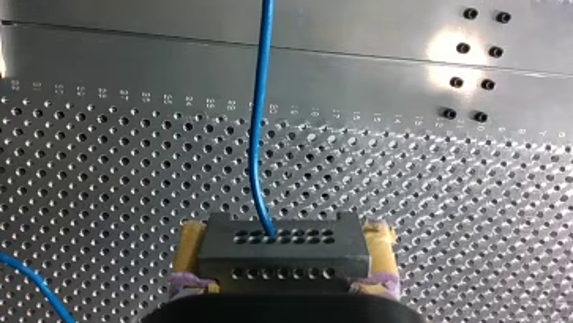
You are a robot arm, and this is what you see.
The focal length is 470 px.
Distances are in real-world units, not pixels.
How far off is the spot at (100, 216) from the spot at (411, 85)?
roughly 33.6 centimeters
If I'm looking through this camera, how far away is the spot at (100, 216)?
roughly 48.4 centimeters
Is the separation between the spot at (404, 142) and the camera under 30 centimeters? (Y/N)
N
